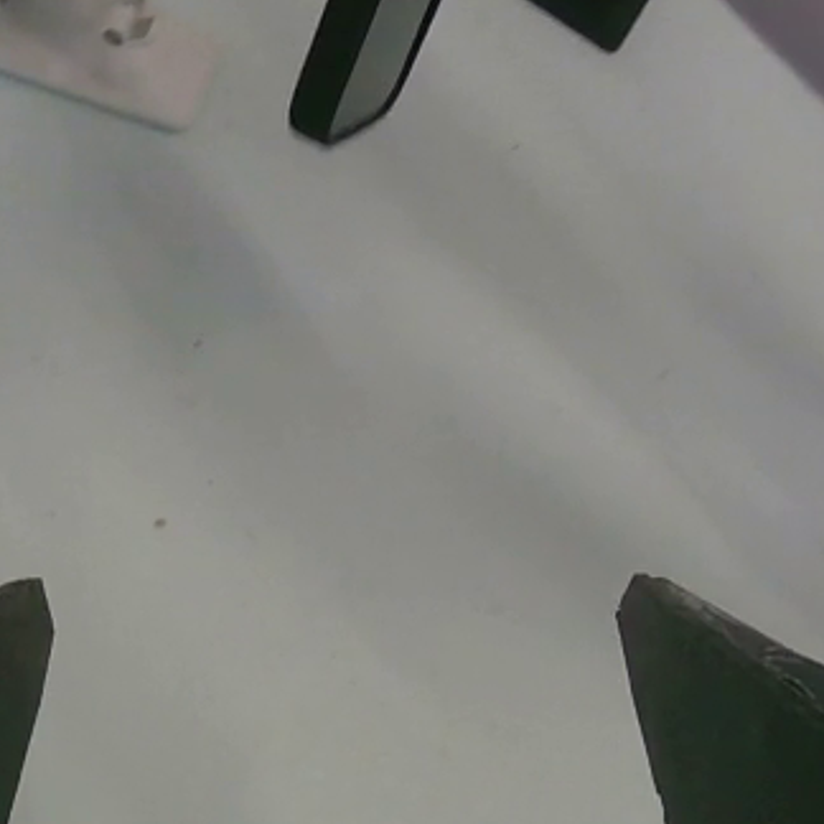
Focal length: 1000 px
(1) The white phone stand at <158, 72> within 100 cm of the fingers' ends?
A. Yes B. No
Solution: A. Yes
